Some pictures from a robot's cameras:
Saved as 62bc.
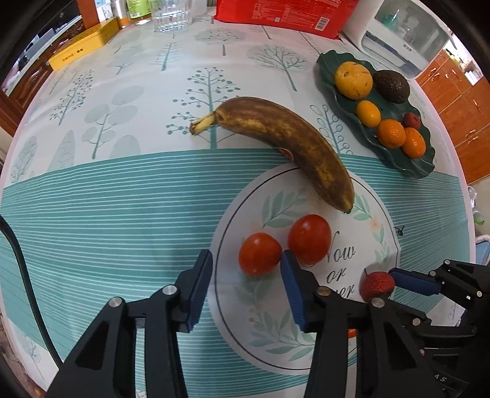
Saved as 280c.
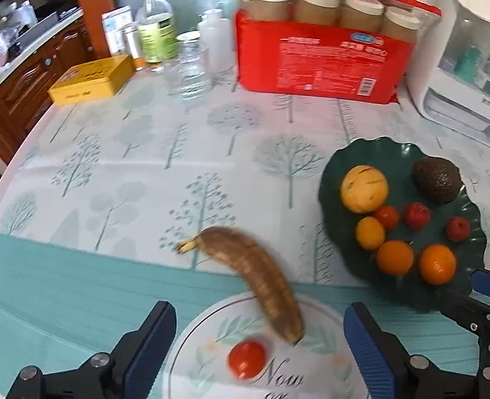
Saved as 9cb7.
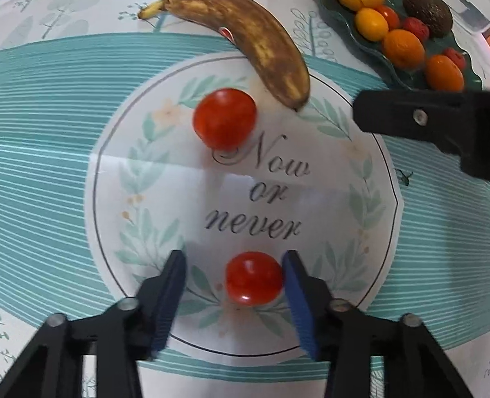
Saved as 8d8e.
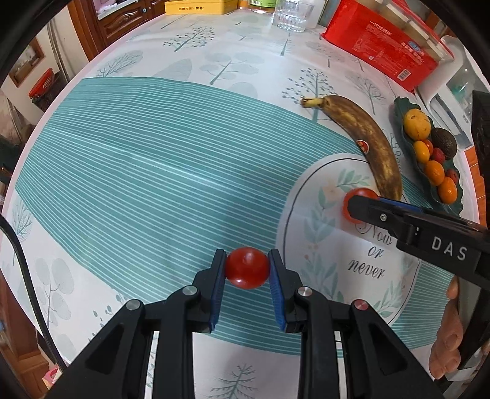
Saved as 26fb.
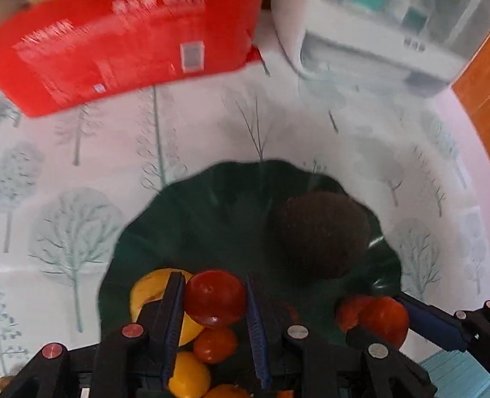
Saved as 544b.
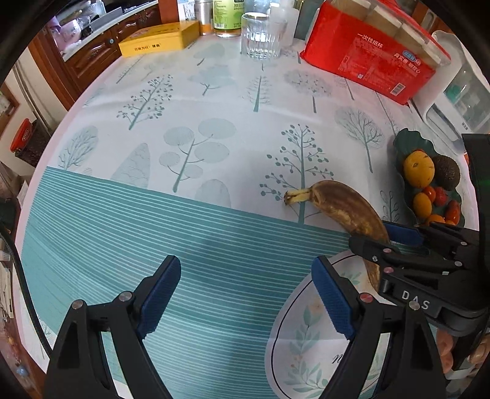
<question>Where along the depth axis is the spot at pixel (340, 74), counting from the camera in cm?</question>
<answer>It's 27.3 centimetres away.</answer>
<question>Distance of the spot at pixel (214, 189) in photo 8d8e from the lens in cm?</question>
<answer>The spot at pixel (214, 189) in photo 8d8e sits about 15.2 centimetres away.</answer>
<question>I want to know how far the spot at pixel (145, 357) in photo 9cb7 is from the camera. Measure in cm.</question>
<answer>6.2 centimetres or so.</answer>
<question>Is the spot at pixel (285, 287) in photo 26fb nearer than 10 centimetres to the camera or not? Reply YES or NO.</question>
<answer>NO</answer>
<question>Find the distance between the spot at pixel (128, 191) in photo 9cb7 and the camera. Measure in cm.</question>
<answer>13.3 centimetres.</answer>
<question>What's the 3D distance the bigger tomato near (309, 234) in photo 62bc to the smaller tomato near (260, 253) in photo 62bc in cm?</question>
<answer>roughly 3.7 centimetres</answer>
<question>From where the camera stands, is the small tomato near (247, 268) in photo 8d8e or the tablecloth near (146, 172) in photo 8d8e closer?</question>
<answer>The small tomato, it seems.</answer>
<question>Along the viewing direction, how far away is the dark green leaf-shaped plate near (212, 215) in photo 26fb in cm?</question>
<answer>The depth is 20.9 centimetres.</answer>
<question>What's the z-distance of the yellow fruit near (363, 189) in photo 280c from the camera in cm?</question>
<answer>Somewhere near 27.0 centimetres.</answer>
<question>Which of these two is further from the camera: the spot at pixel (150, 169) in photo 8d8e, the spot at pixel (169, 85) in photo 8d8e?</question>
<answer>The spot at pixel (169, 85) in photo 8d8e is the more distant one.</answer>
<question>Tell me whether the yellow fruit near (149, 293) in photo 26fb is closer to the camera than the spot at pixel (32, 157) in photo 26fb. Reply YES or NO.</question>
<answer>YES</answer>
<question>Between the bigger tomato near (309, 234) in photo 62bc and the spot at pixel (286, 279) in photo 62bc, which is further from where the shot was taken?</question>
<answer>The bigger tomato near (309, 234) in photo 62bc, I'd say.</answer>
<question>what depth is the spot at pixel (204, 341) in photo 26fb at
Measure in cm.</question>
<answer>The spot at pixel (204, 341) in photo 26fb sits about 15.6 centimetres away.</answer>
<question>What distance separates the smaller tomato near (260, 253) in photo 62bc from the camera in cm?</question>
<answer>About 12.0 centimetres.</answer>
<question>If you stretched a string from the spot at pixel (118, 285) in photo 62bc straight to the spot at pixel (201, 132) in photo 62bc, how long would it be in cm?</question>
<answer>~15.4 centimetres</answer>
